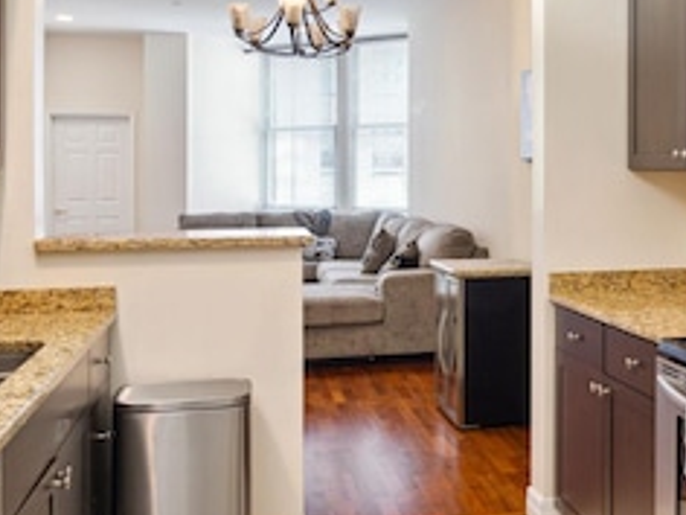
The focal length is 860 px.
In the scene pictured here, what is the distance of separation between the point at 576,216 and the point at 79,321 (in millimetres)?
1746

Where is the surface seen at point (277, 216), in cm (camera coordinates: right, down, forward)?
(-56, -41, 826)

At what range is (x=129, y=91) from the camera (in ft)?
30.0

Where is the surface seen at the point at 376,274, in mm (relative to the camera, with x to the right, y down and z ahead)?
(300, 120, 6848)

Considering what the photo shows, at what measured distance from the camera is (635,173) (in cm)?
318

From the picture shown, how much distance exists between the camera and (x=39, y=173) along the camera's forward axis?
3046 millimetres

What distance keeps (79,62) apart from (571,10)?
6997mm

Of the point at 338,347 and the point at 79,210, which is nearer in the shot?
the point at 338,347

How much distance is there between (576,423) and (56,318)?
1764 mm

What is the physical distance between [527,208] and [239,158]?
4622 mm

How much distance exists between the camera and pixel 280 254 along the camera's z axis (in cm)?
311

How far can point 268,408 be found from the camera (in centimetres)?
315

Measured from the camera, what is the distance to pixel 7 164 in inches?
116

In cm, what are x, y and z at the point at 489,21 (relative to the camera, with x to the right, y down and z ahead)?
(100, -160, 561)

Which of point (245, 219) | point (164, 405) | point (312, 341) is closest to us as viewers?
point (164, 405)

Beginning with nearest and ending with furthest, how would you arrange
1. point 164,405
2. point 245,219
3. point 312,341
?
point 164,405
point 312,341
point 245,219

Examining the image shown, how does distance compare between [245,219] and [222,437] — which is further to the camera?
[245,219]

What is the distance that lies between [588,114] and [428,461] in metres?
1.86

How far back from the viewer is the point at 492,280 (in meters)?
4.46

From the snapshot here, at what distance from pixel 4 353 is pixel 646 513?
1852 mm

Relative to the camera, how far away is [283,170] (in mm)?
9139

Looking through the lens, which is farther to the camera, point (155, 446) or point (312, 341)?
point (312, 341)

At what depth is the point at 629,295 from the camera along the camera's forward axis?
10.2 feet
